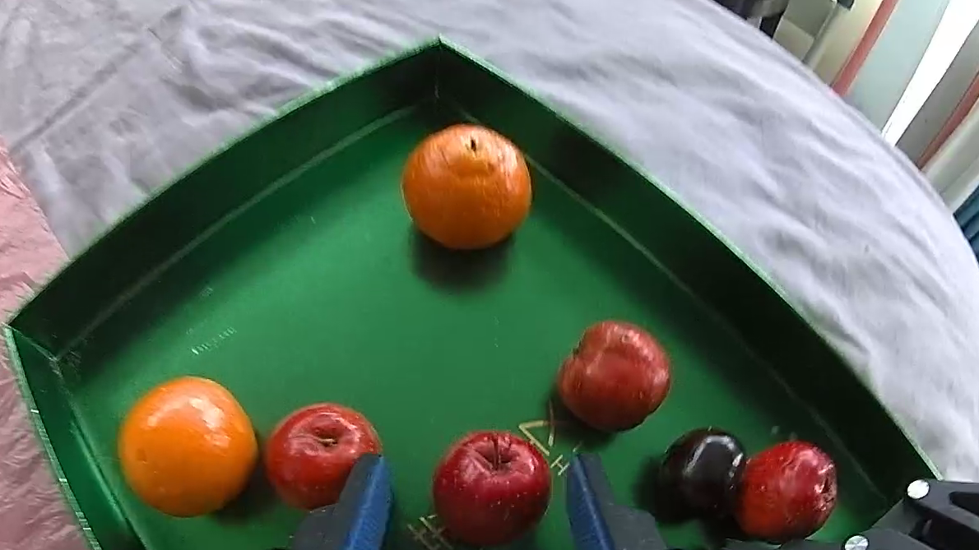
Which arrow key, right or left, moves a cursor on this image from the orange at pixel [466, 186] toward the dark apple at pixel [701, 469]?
right
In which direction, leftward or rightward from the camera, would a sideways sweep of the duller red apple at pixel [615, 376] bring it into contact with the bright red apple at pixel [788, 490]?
rightward
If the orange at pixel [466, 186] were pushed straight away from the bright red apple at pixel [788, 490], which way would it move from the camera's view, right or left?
left
